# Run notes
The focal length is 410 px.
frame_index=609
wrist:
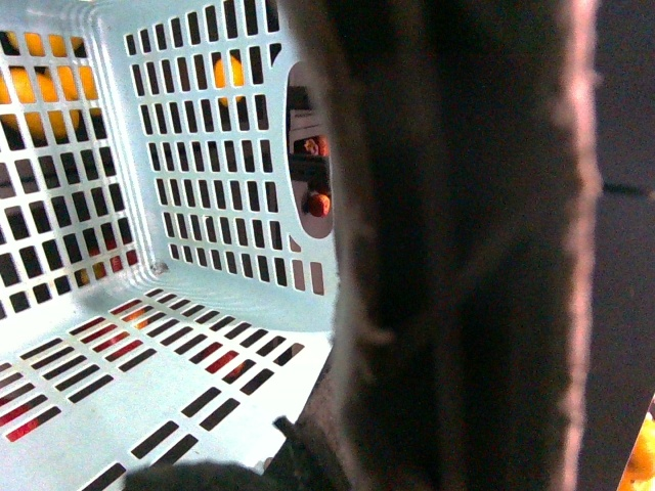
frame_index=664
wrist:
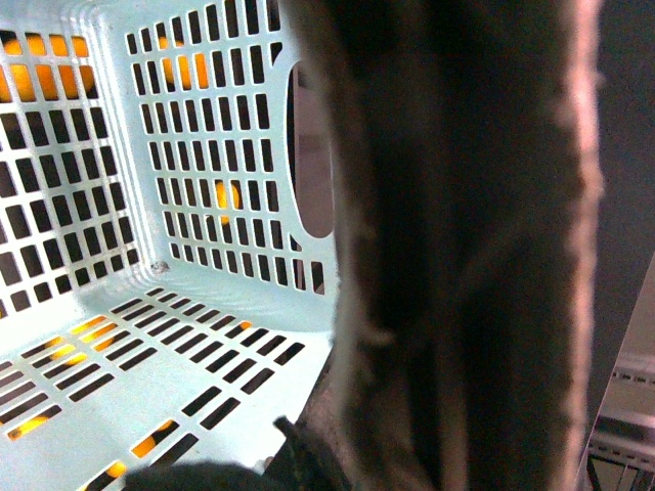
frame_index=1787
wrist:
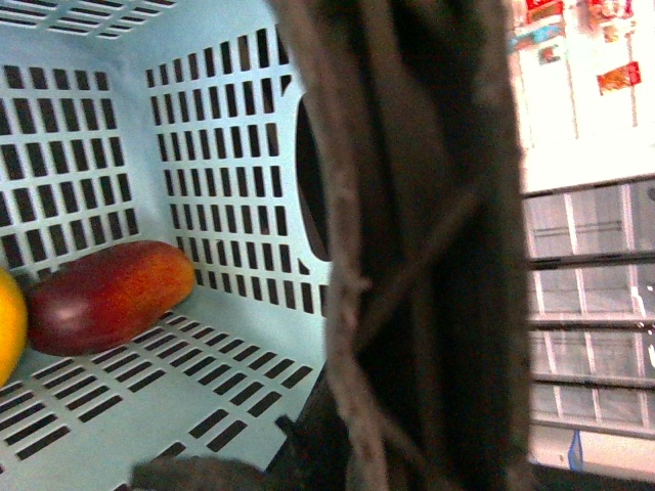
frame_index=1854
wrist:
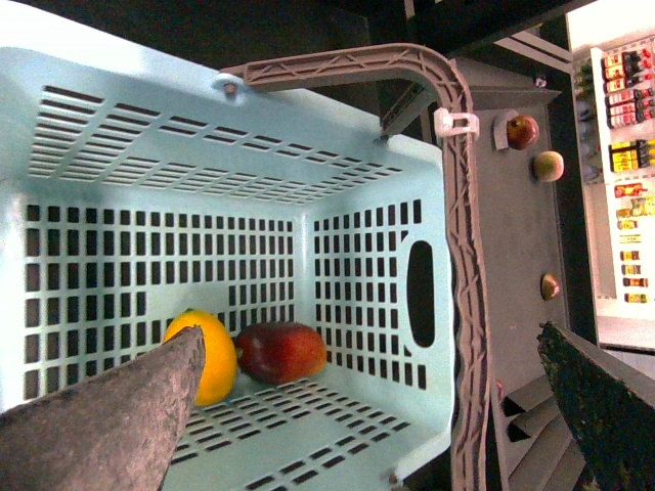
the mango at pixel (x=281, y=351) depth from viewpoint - 0.419 m
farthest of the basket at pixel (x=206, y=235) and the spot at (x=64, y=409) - the basket at pixel (x=206, y=235)
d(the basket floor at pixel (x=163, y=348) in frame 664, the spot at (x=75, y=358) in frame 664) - 0.059 m
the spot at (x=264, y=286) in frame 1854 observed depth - 0.471 m
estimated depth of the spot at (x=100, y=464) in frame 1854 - 0.066 m
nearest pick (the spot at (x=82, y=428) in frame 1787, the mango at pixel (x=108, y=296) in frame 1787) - the spot at (x=82, y=428) in frame 1787
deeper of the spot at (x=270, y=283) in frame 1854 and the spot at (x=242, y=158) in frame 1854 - the spot at (x=270, y=283) in frame 1854
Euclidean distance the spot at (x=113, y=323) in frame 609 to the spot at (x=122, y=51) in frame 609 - 0.208 m
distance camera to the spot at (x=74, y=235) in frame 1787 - 0.297 m
